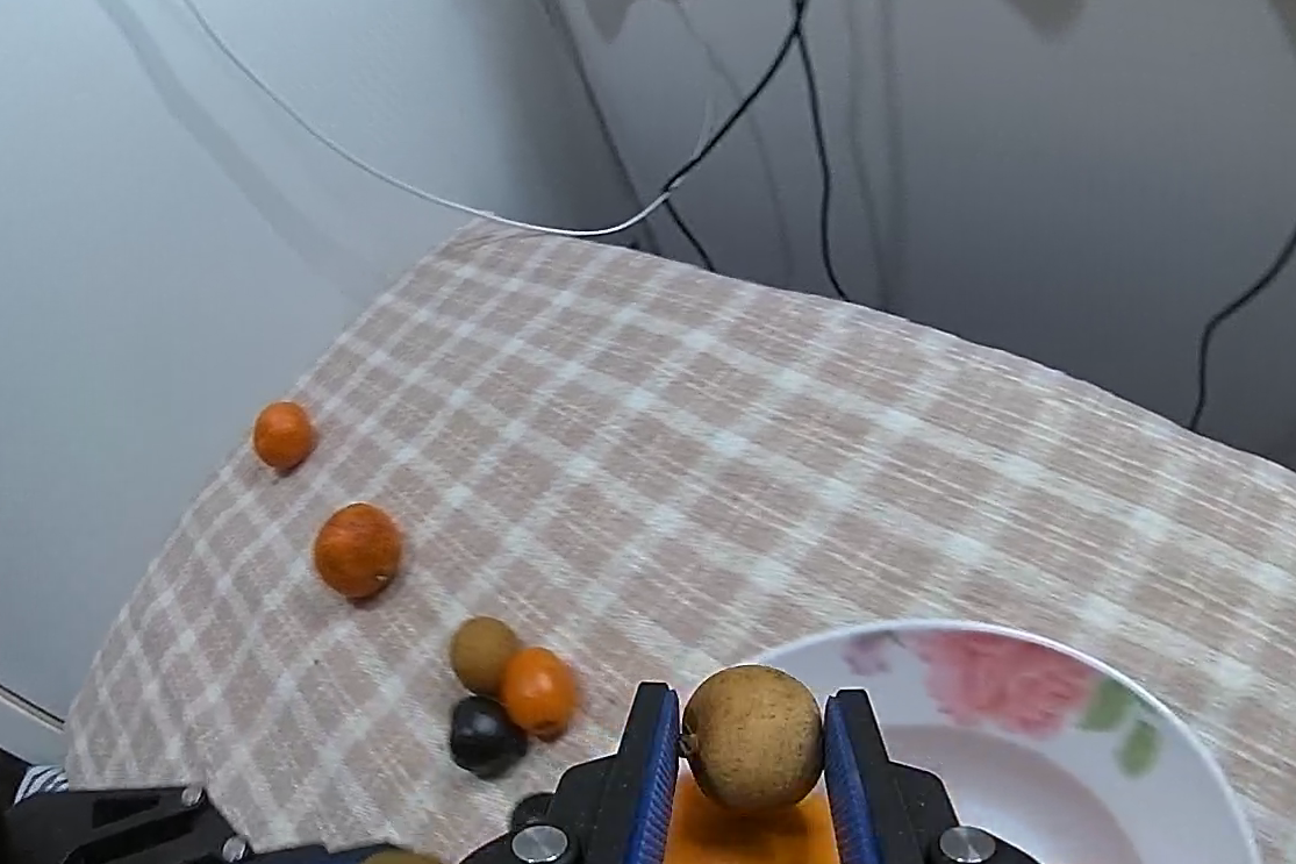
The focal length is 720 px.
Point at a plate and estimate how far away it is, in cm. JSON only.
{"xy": [1193, 783], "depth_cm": 14.2}
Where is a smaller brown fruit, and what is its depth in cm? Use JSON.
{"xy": [753, 754], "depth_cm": 12.1}
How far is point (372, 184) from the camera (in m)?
0.40
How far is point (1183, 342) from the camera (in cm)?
34.9
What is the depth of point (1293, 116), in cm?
20.6
